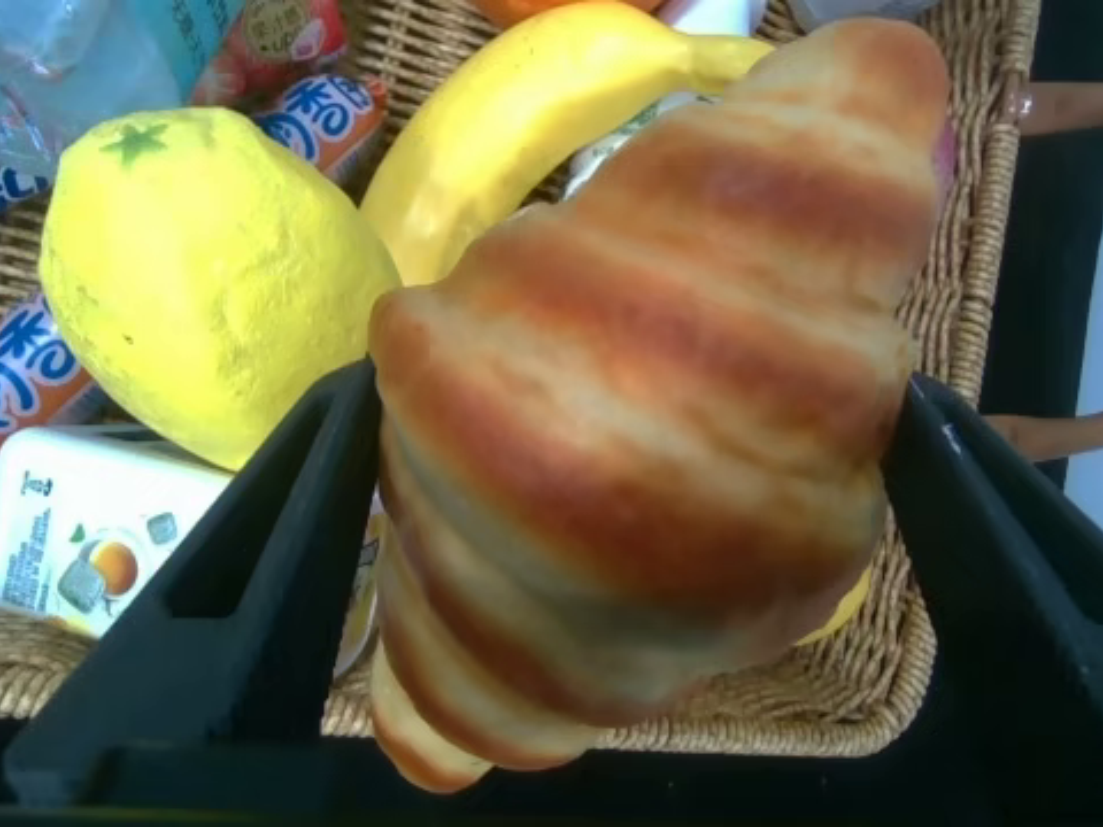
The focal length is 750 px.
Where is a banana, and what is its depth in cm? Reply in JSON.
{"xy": [529, 104], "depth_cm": 19.4}
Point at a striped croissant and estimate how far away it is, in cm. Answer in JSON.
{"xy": [644, 437], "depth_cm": 8.5}
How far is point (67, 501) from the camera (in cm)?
15.9
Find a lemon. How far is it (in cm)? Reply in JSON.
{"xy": [210, 274], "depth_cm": 12.4}
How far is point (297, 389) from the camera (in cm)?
13.6
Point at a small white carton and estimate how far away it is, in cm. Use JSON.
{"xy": [72, 534], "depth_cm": 15.8}
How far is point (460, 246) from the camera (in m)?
0.205
